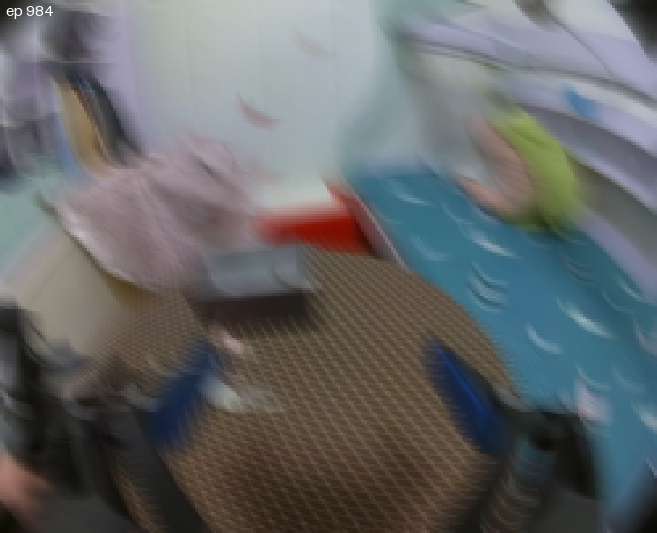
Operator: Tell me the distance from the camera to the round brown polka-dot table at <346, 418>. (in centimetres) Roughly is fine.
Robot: 21 cm
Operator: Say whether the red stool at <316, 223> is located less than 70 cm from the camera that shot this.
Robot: nope
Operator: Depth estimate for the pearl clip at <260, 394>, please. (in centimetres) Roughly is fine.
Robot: 24 cm
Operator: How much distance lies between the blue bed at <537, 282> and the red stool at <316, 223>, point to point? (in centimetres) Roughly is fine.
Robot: 103 cm
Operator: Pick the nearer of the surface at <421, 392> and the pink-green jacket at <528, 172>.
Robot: the surface at <421, 392>
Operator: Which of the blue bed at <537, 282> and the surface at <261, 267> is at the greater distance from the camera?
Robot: the blue bed at <537, 282>
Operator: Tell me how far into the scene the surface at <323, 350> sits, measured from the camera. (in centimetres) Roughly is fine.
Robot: 28 cm
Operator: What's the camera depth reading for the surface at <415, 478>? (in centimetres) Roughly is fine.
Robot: 16 cm
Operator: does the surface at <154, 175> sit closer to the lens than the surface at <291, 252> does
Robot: nope
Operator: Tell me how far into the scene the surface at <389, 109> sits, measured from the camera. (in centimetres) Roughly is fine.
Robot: 129 cm
